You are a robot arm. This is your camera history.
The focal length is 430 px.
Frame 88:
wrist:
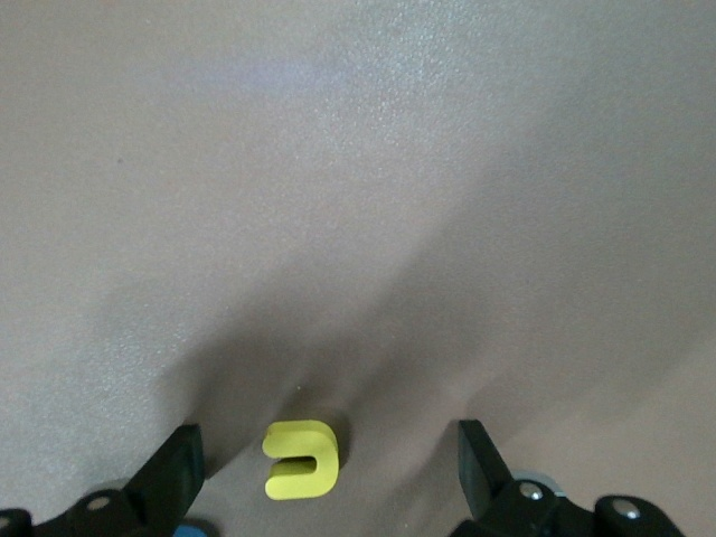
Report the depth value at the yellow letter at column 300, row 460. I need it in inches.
5.8

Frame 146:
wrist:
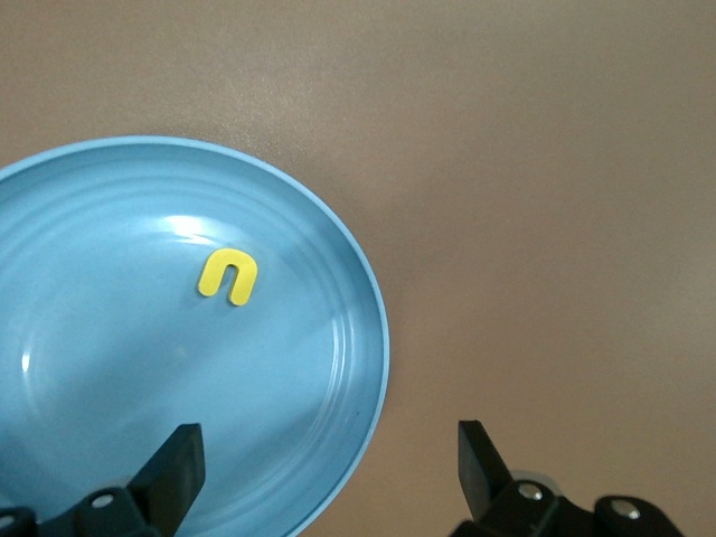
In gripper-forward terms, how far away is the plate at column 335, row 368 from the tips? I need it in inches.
2.2

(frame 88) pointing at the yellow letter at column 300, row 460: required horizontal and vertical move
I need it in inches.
0.4 left, then 0.1 down

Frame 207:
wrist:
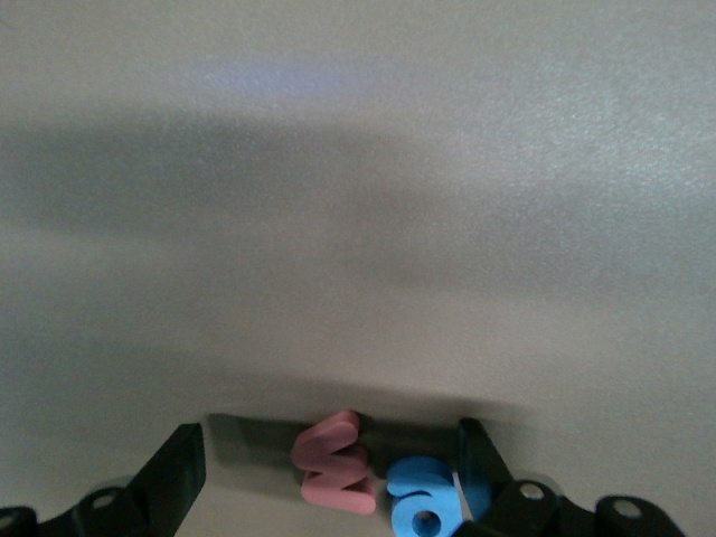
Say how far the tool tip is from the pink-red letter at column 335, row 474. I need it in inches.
0.8

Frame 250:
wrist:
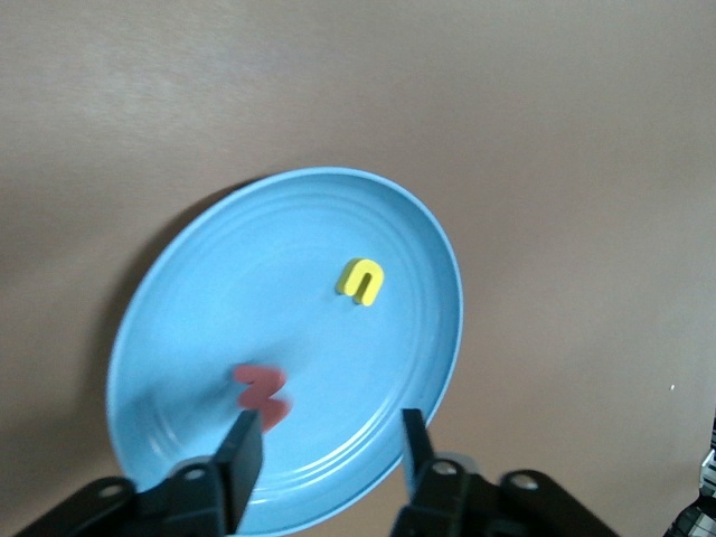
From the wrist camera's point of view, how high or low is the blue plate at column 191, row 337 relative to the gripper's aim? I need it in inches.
1.0 up

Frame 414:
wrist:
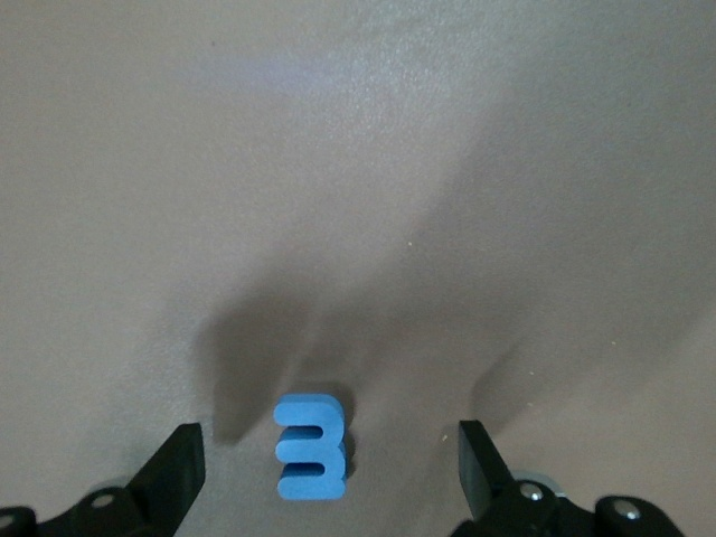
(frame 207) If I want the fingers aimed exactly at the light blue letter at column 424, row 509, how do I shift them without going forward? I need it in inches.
1.3 right, then 0.7 down

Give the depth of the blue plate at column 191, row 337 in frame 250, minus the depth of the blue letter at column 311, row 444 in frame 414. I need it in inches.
1.9

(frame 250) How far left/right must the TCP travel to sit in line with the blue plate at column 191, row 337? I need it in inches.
2.6 left

